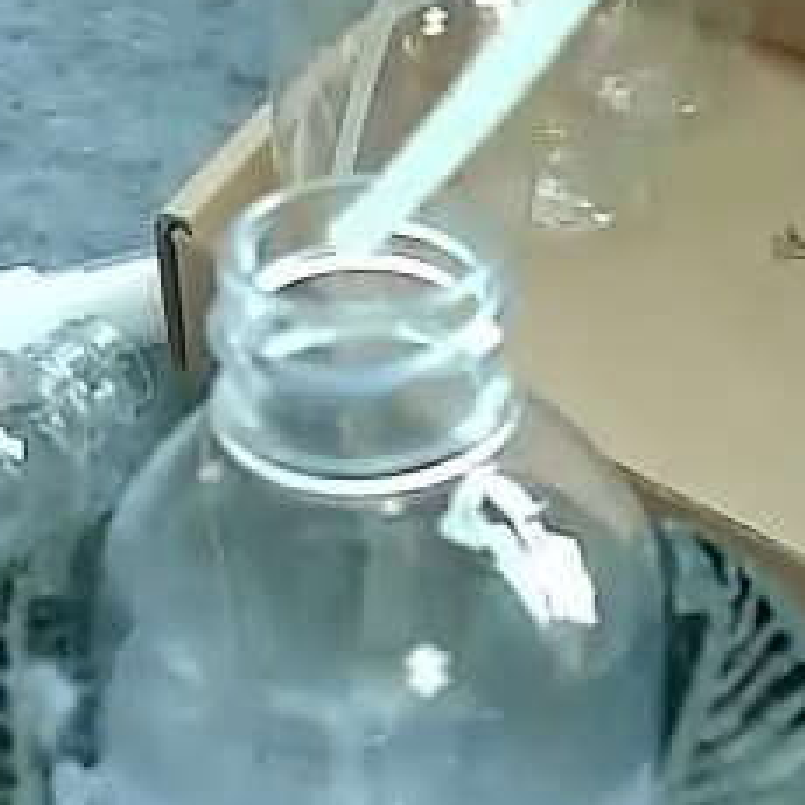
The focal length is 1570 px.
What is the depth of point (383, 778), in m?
0.109
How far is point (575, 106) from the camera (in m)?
0.334
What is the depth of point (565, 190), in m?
0.318
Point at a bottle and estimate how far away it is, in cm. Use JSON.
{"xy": [379, 642], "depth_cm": 10.6}
